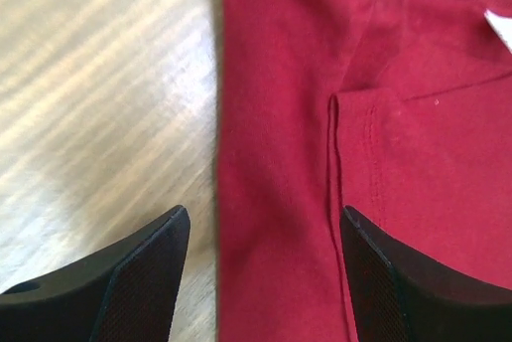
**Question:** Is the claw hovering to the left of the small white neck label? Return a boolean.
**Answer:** true

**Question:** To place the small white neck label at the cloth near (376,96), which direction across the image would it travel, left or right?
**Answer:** left

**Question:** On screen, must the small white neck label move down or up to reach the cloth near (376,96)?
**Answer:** down

